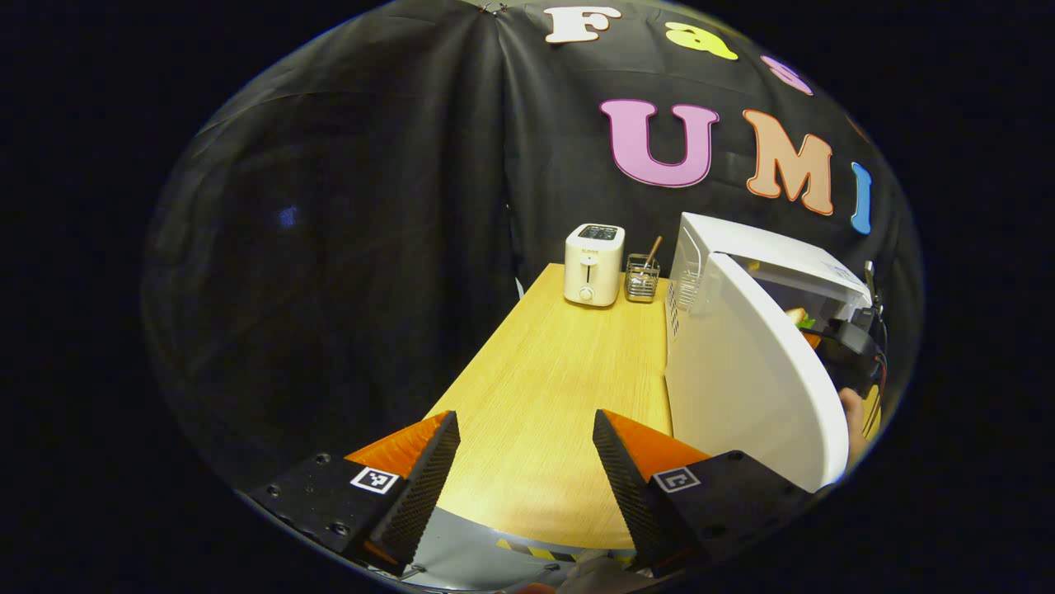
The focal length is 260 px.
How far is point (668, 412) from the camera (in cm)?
32.4
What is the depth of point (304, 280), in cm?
30.7
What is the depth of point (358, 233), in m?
0.380
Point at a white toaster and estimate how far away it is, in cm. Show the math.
Location: (591, 244)
Opposite edges: (565, 261), (620, 267)
Size in pixels = √((620 - 565)² + (267 - 261)²) = 55 px
Real size ≈ 12.1 cm
Depth = focal length × real size / size in pixels = 260 × 12.1 / 55 = 57.2 cm
